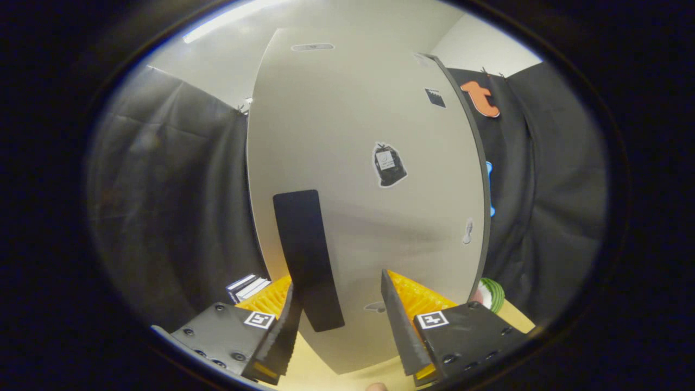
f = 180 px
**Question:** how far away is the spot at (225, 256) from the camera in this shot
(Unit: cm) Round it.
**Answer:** 64 centimetres

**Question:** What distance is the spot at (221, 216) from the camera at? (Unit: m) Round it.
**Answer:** 0.66 metres

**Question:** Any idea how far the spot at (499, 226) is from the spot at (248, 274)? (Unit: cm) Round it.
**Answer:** 124 centimetres

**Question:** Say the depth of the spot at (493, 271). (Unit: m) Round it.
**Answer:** 0.63 metres

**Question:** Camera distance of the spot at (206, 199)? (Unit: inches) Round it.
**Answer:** 23 inches

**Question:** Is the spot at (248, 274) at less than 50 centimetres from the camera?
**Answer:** No

